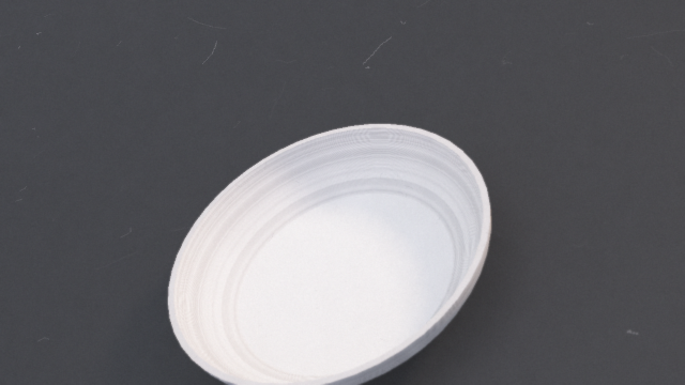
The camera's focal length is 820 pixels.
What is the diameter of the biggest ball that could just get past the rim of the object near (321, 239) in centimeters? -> Approx. 11.7 cm.
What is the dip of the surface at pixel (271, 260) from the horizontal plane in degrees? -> Approx. 0 degrees.
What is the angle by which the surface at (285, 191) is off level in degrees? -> Approx. 46 degrees.
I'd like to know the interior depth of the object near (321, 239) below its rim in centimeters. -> Approx. 2.1 cm.
